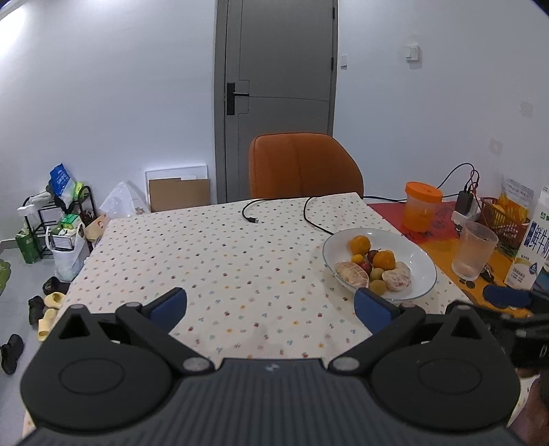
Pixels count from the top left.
Input: camera to the point at x=272, y=96 distance pls
Output: Close to 5.3 ft.
Input: The point at x=86, y=221 or the point at x=184, y=429, farther from camera?
Output: The point at x=86, y=221.
Input: Check if the point at x=137, y=181 is closer to camera than the point at x=261, y=293. Answer yes or no.
Output: no
Input: Which is the far one, the point at x=256, y=91 or the point at x=405, y=99?
Output: The more distant is the point at x=256, y=91.
